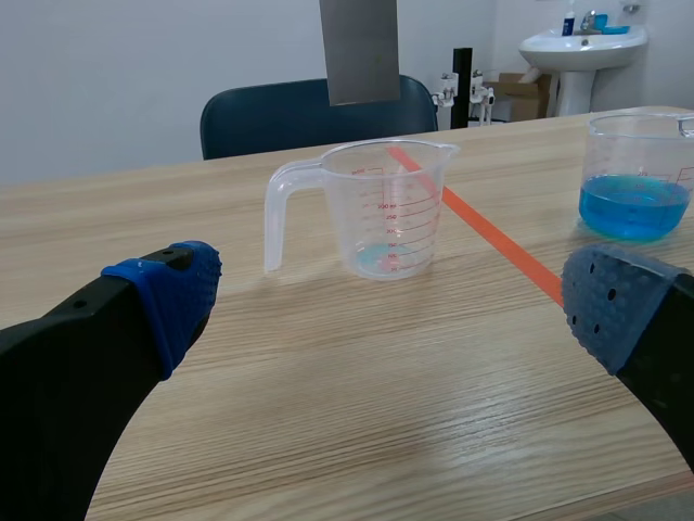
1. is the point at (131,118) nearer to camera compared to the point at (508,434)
No
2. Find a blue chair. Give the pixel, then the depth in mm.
(315,114), 782 mm
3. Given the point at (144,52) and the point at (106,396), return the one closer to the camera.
point at (106,396)
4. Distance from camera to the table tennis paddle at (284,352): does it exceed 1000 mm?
Not in this picture
